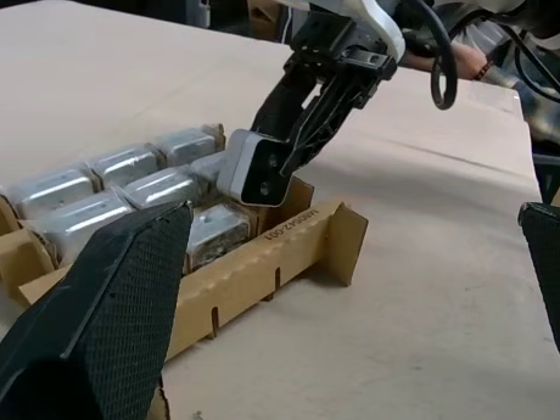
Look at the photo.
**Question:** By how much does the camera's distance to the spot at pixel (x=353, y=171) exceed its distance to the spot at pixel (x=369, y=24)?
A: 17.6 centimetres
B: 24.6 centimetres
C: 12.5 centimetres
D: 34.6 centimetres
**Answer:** A

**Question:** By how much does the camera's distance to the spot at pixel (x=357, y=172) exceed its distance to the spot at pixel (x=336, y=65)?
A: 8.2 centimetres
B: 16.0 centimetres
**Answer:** B

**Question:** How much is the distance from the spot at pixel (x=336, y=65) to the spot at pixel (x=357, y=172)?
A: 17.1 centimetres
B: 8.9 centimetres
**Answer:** A

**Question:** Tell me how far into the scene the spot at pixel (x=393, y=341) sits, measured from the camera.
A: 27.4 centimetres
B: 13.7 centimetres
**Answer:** A

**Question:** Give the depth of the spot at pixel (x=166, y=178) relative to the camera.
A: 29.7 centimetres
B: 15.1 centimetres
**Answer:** A

